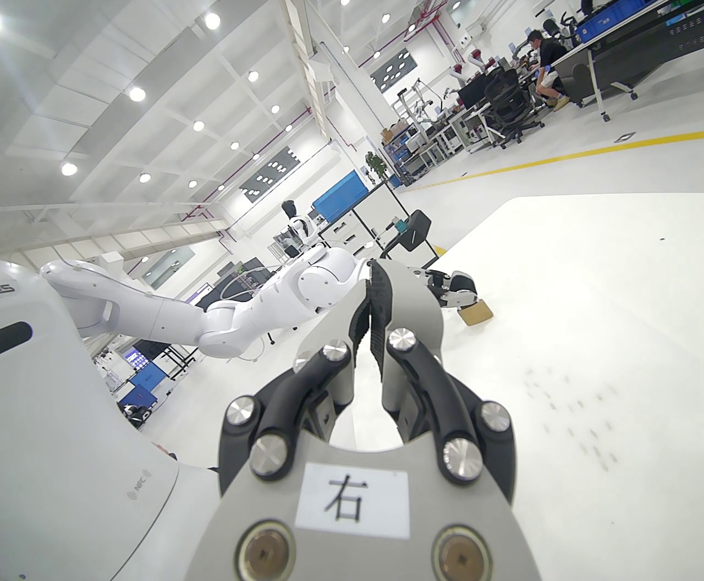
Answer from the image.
What's the depth to the lock seen at 477,313? 0.42m
Tell me whether the spot at 623,535 is closer to the camera than the spot at 155,267. Answer yes or no. yes
Can you tell me whether the spot at 319,148 or the spot at 542,528 is closer to the camera? the spot at 542,528
Check whether the distance from the camera to the spot at 194,281 is below 4m. Answer yes or no. no
How far away does the spot at 432,59 sit from the point where this was shot? 5.61m
Checking: how far is the spot at 414,67 from my camera right now? 5.66m
How much is the distance from the spot at 319,148 to the lock seen at 477,313? 6.47m
